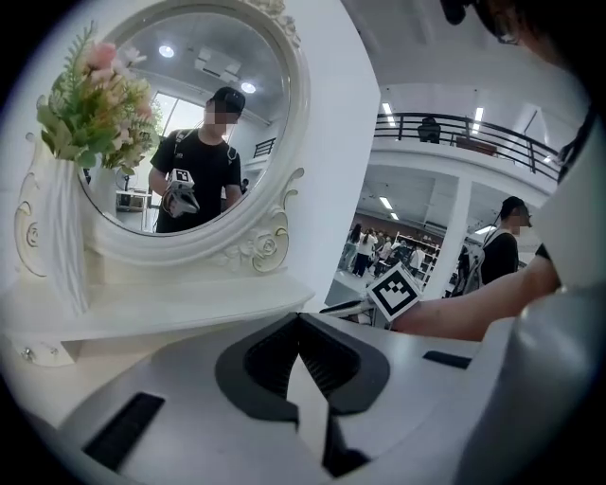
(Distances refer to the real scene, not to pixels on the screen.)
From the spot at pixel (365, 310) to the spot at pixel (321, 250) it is 414 millimetres.
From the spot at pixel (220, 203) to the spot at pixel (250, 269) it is 184 millimetres.
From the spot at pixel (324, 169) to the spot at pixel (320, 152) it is 63 millimetres.
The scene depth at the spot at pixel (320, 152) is 438 millimetres.
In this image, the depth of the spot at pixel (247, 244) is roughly 338 millimetres.
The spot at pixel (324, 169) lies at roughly 479 millimetres from the camera.
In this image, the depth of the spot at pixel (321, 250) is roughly 645 millimetres.
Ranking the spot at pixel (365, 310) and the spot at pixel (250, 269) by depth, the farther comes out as the spot at pixel (250, 269).
